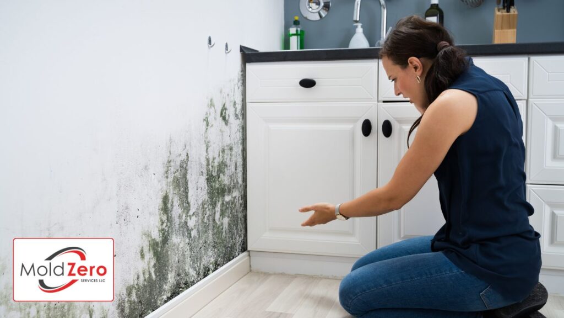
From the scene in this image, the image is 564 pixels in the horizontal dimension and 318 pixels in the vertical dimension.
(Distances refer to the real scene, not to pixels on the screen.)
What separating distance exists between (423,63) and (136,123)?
2.57 feet

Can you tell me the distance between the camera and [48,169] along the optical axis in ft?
3.69

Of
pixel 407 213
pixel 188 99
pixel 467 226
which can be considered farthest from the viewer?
pixel 407 213

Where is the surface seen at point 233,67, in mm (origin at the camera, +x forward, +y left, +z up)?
(2059, 187, 354)

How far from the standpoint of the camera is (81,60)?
1.20 m

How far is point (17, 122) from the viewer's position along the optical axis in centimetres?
104

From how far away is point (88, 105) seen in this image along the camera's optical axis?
123cm

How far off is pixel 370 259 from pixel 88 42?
1077 millimetres

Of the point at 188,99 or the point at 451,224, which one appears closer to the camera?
the point at 451,224

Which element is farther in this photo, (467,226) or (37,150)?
(467,226)

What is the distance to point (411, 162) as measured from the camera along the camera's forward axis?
130 centimetres

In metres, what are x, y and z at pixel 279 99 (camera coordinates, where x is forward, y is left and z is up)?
(2.12, 0.01, 0.24)

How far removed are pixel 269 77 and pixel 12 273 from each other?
130cm

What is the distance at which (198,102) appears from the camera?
177 cm

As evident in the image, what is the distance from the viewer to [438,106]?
125 centimetres

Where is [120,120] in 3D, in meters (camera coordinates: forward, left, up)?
(1.36, 0.41, 0.10)

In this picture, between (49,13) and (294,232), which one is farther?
(294,232)

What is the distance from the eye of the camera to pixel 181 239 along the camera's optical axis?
1.69m

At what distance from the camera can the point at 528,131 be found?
189cm

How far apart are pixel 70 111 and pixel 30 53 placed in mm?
162

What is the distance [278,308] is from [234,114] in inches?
30.1

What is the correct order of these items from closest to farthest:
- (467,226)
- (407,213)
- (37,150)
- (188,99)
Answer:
1. (37,150)
2. (467,226)
3. (188,99)
4. (407,213)

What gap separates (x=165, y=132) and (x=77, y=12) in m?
0.47
